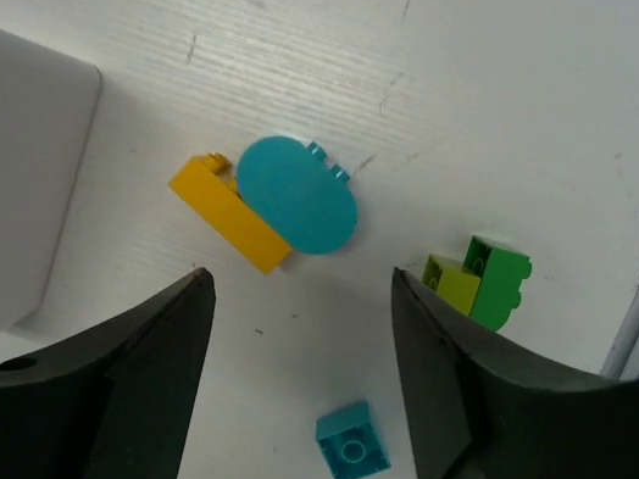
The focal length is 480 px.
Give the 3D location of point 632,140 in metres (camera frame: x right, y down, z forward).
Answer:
(0.164, -0.052, 0.246)

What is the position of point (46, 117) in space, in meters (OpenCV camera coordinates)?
(-0.119, -0.053, 0.205)

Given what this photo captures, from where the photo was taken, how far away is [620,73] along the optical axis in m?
0.240

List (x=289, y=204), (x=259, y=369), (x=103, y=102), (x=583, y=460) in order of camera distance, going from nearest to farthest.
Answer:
(x=583, y=460) → (x=289, y=204) → (x=103, y=102) → (x=259, y=369)

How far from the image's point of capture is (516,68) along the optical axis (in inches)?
9.45

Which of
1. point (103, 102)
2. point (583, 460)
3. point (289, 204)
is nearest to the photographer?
point (583, 460)

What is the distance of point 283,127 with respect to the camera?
0.812 feet

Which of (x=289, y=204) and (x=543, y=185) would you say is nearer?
(x=289, y=204)

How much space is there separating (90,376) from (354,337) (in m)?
0.205

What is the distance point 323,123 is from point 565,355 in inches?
7.40

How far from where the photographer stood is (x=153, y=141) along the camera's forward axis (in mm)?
250

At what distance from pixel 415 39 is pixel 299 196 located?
0.330ft

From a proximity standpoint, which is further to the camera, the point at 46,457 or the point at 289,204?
the point at 289,204

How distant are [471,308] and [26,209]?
0.214 m

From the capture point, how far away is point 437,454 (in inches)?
3.80

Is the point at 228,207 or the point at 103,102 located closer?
the point at 228,207

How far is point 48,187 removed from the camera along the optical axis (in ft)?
0.746

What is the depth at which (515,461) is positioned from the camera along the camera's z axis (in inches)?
2.39

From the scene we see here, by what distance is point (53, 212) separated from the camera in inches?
9.56

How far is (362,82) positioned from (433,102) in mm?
38

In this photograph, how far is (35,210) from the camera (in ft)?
0.740

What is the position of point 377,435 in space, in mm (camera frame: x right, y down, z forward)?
(31, 106, 260)

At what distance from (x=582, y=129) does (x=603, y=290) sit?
3.53 inches
